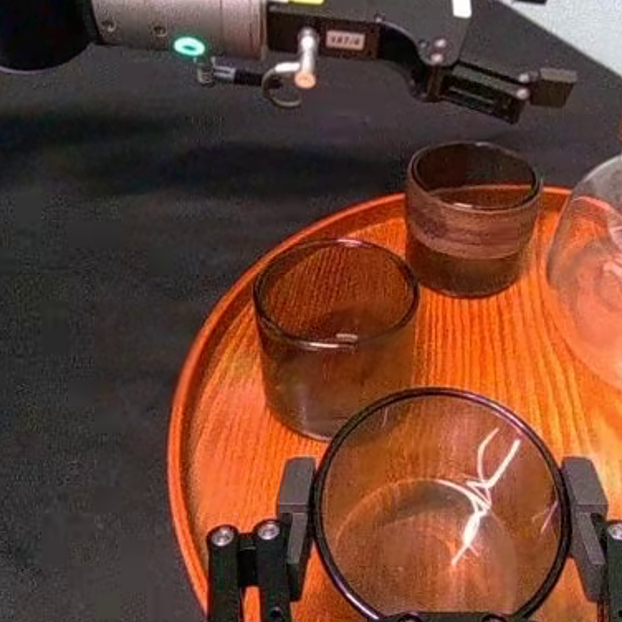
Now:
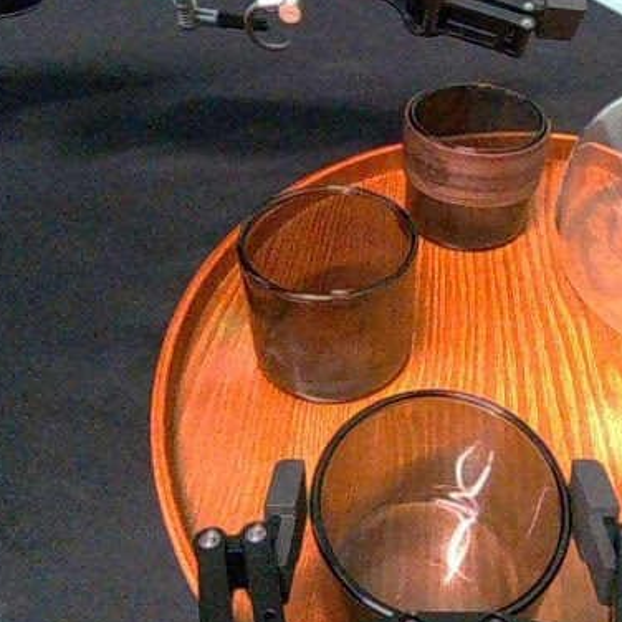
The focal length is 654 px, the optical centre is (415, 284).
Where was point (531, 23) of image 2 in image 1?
[526, 94]
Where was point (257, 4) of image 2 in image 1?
[275, 70]
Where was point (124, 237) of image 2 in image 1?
[139, 277]
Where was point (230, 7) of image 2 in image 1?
[247, 66]
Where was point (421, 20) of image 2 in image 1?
[424, 86]
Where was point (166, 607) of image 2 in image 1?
out of view
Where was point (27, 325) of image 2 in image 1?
[47, 360]
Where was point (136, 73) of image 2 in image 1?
[150, 118]
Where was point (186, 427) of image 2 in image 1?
[198, 461]
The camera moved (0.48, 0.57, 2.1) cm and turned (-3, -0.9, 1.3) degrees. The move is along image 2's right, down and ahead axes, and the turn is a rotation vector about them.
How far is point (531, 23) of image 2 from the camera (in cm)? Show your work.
In image 1: (526, 94)
Lens distortion: small
Without the rotation = (526, 94) rotated by (3, 0.9, -1.3) degrees = (534, 53)
Disparity in y = 53 - 23 = 30 px
Pixels from centre = 53 - 284 = -231 px
Depth = (focal length · move down - pixels from centre · move ahead) / disparity = (654 · 0.57 - (-231) · 2.1) / 30 = (372.78 - (-485.1)) / 30 = 857.88 / 30 = 28.6 cm
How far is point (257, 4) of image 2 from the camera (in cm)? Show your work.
In image 1: (275, 70)
Lens distortion: small
Without the rotation = (275, 70) rotated by (3, 0.9, -1.3) degrees = (278, 35)
Disparity in y = 35 - 4 = 31 px
Pixels from centre = 35 - 284 = -249 px
Depth = (focal length · move down - pixels from centre · move ahead) / disparity = (654 · 0.57 - (-249) · 2.1) / 31 = (372.78 - (-522.9)) / 31 = 895.68 / 31 = 28.9 cm
